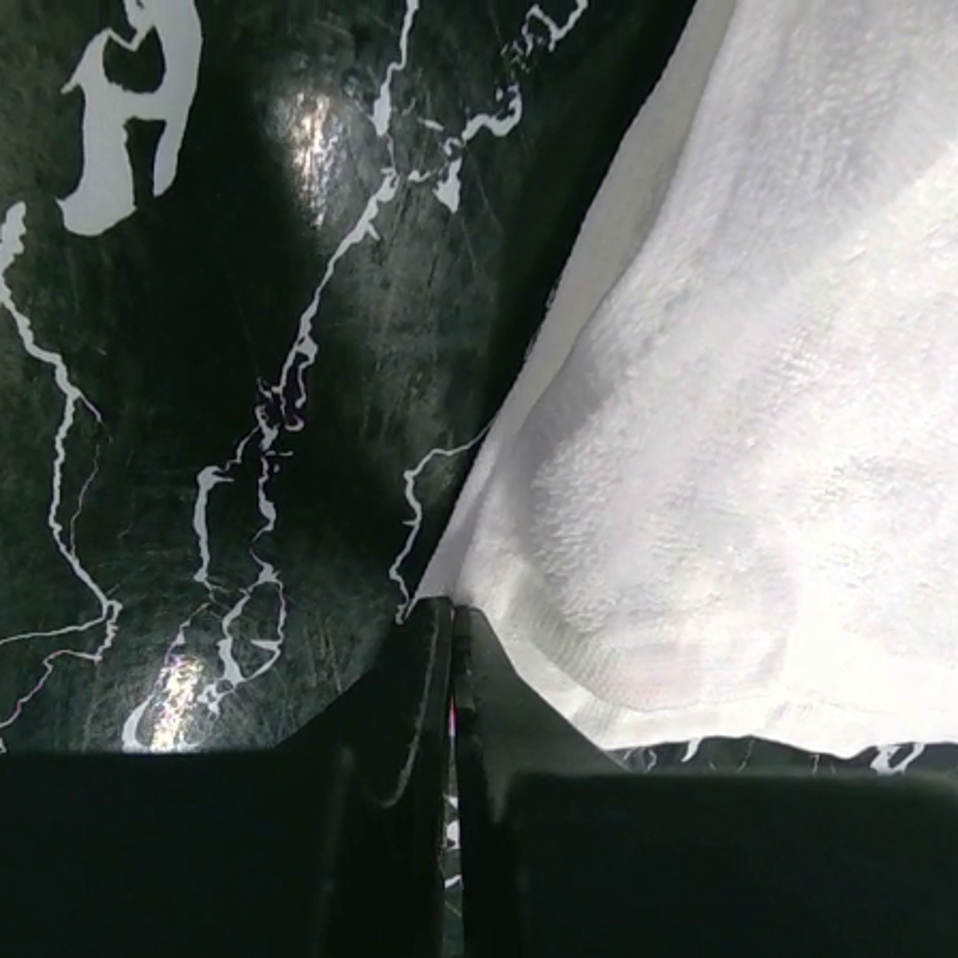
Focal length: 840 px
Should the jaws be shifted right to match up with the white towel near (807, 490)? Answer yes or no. Yes
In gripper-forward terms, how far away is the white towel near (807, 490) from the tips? About 3 centimetres along the axis.
